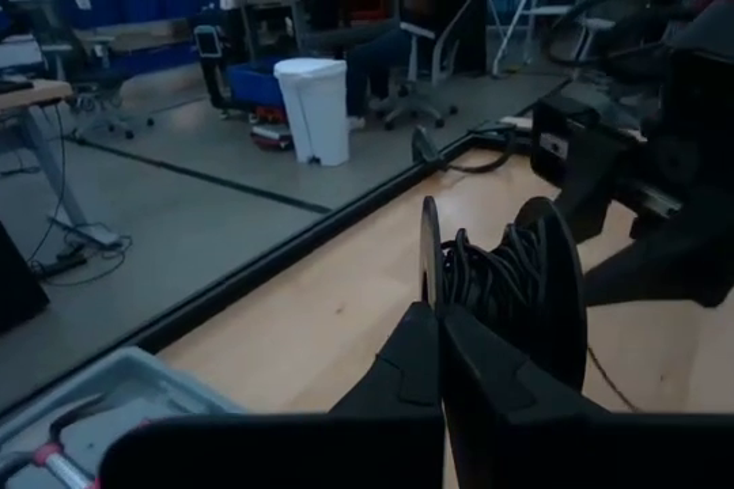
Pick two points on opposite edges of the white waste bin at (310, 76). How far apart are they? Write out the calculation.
True size ~ 37.5 cm
Edge pixels: (287, 113), (346, 110)
Size in the image = sqrt((346 - 287)**2 + (113 - 110)**2) = 59 px
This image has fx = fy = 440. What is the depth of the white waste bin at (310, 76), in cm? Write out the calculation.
Depth = focal length * true size / size in the image = 440 * 37.5 / 59 = 279.7 cm
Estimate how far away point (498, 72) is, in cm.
475.4
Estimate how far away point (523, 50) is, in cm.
485.7
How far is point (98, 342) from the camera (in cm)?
155.9
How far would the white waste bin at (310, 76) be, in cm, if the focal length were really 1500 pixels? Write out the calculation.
Depth = focal length * true size / size in the image = 1500 * 37.5 / 59 = 953.4 cm
